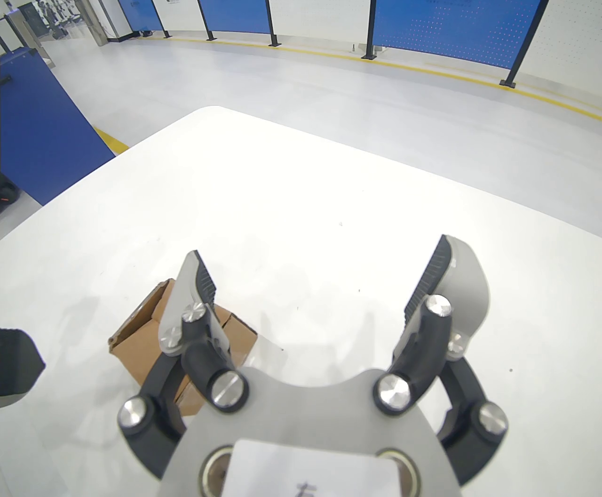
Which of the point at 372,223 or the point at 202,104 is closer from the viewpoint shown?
the point at 372,223

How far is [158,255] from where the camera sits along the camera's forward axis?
12.63 inches

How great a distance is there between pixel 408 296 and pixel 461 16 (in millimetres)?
2912

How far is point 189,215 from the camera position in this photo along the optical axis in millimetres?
365

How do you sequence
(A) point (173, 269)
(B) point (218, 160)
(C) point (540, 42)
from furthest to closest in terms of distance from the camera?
(C) point (540, 42) > (B) point (218, 160) > (A) point (173, 269)

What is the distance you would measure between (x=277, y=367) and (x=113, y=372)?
0.621 ft

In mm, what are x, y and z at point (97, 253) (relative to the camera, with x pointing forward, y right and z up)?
(328, -330, -25)

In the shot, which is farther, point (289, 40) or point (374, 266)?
point (289, 40)

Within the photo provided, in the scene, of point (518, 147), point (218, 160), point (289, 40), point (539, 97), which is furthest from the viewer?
point (289, 40)

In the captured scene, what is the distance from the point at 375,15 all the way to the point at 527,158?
218.3cm

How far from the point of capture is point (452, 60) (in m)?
2.204

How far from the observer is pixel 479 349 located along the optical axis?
9.23 inches

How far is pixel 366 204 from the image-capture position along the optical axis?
36.4cm

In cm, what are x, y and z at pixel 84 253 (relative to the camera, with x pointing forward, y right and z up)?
(32.8, -35.5, -2.5)

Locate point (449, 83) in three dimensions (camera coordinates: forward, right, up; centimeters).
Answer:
(210.3, 135.0, 148.1)

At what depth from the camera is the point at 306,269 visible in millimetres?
299

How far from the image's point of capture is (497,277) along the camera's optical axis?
0.921 ft

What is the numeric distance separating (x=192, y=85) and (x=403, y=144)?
7.740ft

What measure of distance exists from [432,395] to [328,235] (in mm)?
217

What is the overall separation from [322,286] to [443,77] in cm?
284.9

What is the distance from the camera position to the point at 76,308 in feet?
0.906

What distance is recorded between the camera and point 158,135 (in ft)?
1.713

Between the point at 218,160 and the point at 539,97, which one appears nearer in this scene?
the point at 218,160
